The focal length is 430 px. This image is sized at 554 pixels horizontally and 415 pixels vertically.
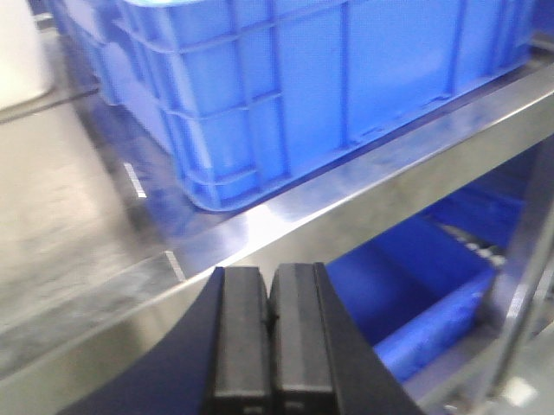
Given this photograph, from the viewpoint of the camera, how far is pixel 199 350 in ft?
0.256

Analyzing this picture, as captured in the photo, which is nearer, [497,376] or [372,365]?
[372,365]

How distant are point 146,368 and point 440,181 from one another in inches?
13.05

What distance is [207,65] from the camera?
0.872ft

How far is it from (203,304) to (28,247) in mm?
298

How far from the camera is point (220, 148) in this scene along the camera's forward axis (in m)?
0.304

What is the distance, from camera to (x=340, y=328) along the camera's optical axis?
0.087 metres

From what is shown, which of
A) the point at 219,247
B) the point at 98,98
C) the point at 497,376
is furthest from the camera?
the point at 497,376

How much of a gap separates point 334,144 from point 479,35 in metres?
0.185

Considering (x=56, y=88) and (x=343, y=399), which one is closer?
(x=343, y=399)

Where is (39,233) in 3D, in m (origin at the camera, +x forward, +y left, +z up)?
(0.349, 0.185, -0.037)

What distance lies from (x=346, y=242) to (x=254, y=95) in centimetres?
13.1

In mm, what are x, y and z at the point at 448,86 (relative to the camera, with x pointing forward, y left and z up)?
(417, -175, 99)

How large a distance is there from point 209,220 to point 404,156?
0.164 m

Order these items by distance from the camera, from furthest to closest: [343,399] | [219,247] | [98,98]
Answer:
1. [98,98]
2. [219,247]
3. [343,399]

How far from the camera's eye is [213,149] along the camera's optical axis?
0.302 m

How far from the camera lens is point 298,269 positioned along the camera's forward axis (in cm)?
10.8

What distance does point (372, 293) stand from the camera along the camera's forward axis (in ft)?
2.616

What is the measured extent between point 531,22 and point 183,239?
417 millimetres

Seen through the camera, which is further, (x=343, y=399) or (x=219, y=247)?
(x=219, y=247)

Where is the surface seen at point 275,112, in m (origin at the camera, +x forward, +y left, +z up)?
(0.312, -0.006, 0.056)

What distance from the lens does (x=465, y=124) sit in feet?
1.226

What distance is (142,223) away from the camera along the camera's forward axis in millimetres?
344
